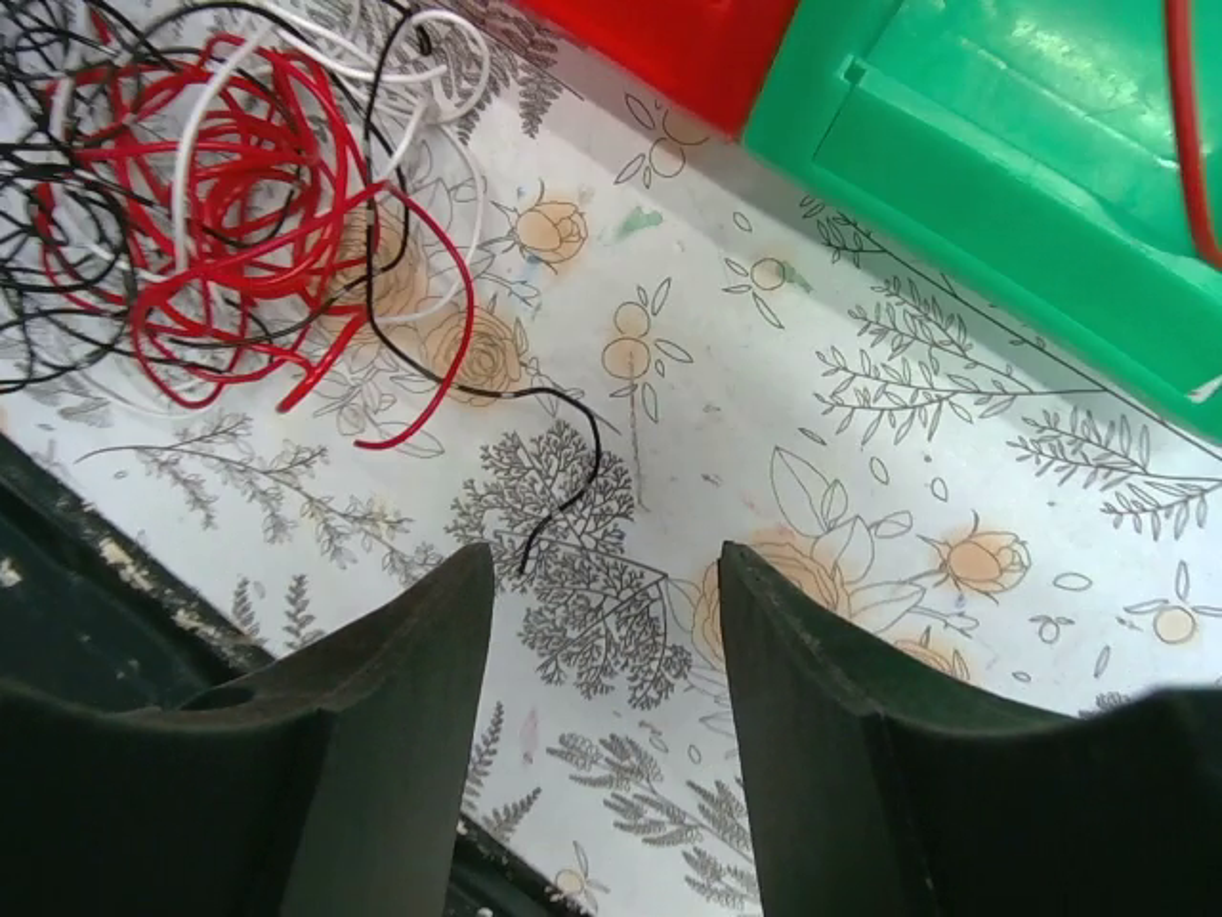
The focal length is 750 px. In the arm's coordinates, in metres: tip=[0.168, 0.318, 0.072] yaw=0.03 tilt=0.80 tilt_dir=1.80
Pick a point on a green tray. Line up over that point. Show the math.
Green tray: pixel (1037, 86)
Going straight down, the gripper lands at: (649, 518)
Error right in the image ≈ 0.090 m
Error up in the image ≈ 0.104 m
Image right, in the arm's axes = (cos(yaw), sin(yaw)) = (cos(0.03), sin(0.03)) = (1.000, 0.030)
Image up, in the arm's axes = (-sin(yaw), cos(yaw)) = (-0.030, 1.000)
Move = error right · image right + error up · image up = 0.090 · (1.000, 0.030) + 0.104 · (-0.030, 1.000) = (0.087, 0.107) m
Goal = tip + move = (0.168, 0.318) + (0.087, 0.107) = (0.255, 0.425) m
Length of the move = √(0.087² + 0.107²) = 0.138 m
Already lined up (within 0.02 m)? 0.138 ≥ 0.02, so no
